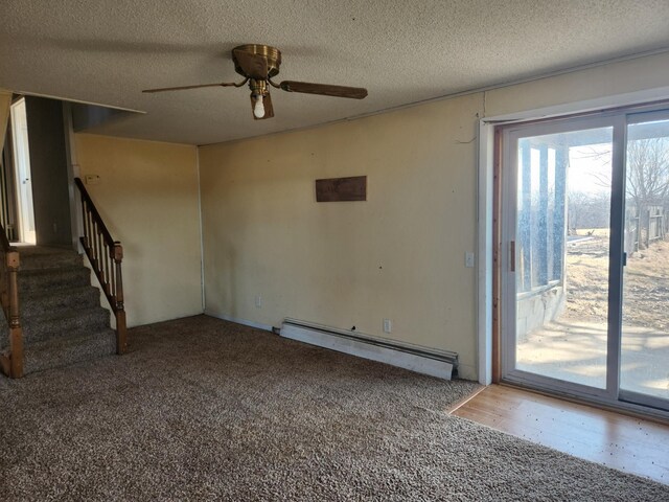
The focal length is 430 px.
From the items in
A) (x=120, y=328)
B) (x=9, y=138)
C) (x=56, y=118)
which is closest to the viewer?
(x=120, y=328)

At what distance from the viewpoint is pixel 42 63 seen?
2.54 meters

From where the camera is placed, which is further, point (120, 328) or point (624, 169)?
point (120, 328)

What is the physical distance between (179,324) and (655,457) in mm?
4835

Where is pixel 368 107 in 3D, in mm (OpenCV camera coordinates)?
(295, -1250, 3707)

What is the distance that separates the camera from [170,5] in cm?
188

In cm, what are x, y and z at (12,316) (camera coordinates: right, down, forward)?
(-271, 55, 358)

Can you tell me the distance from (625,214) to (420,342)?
182 cm

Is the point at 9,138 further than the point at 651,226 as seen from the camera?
Yes

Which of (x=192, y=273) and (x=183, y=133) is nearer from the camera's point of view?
(x=183, y=133)

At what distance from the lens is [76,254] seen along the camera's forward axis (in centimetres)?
481

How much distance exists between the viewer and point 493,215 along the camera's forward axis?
3.34m

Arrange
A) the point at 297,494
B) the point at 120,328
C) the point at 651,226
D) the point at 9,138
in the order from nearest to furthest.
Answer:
the point at 297,494 < the point at 651,226 < the point at 120,328 < the point at 9,138

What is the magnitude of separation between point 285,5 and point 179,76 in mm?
1242

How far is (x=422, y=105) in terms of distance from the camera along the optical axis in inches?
141

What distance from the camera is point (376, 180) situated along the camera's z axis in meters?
3.94

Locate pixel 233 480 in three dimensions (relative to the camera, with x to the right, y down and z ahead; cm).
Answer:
(-52, 117, 218)

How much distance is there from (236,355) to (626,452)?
125 inches

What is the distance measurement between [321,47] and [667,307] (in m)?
2.70

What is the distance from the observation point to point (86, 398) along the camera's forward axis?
125 inches

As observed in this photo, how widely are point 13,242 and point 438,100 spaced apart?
6570 mm

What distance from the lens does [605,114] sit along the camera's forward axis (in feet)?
9.40

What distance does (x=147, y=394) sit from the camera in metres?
3.24
